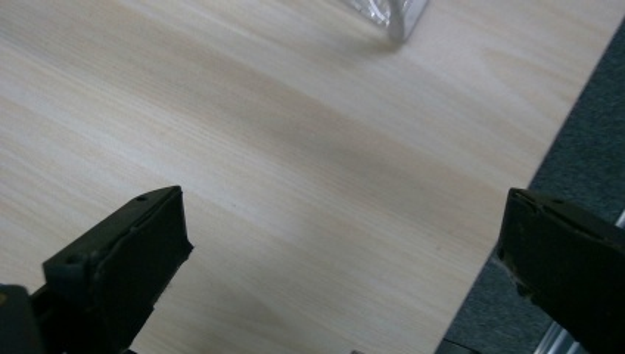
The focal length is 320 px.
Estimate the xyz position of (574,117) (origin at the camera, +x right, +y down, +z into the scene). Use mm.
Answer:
(670, -154, 808)

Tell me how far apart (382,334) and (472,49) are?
6.77 inches

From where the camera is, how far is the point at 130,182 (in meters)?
0.192

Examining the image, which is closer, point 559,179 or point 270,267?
point 270,267

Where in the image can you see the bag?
[394, 14]

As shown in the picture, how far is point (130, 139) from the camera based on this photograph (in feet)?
0.625

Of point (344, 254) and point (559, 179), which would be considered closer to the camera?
point (344, 254)

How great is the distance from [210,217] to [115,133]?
0.249ft

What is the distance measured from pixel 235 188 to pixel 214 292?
6.6 centimetres

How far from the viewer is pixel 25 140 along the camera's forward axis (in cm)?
19.4

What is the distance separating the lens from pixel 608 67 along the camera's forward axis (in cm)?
79.4

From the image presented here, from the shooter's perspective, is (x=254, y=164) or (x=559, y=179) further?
(x=559, y=179)

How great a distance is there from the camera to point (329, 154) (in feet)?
0.607

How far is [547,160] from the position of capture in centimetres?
82.1

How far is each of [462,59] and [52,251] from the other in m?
0.272

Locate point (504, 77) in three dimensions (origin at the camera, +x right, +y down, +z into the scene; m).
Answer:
(0.108, -0.056, 0.177)

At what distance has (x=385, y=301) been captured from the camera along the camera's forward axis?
18.9 centimetres

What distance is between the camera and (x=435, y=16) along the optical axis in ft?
0.580
